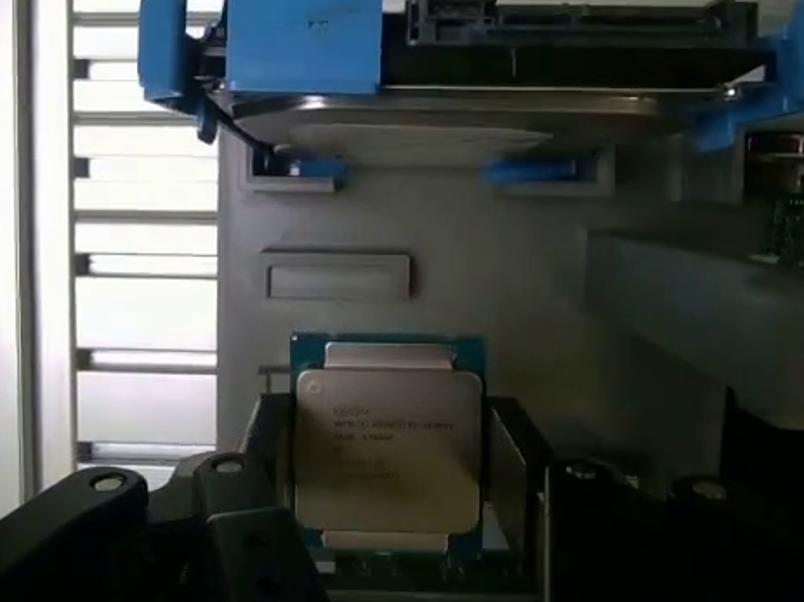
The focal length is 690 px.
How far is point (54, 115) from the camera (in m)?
0.28
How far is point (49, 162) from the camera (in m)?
0.28
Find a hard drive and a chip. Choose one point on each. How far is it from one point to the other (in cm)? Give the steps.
Hard drive: pixel (471, 94), depth ~ 12.0 cm
Chip: pixel (386, 450), depth ~ 13.6 cm
Difference across the image ~ 6.9 cm
Depth difference = 13.6 - 12.0 = 1.6 cm
Total distance = sqrt(difference across the image**2 + depth difference**2) = sqrt(6.9**2 + 1.6**2) = 7.1 cm
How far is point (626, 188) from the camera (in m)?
0.26
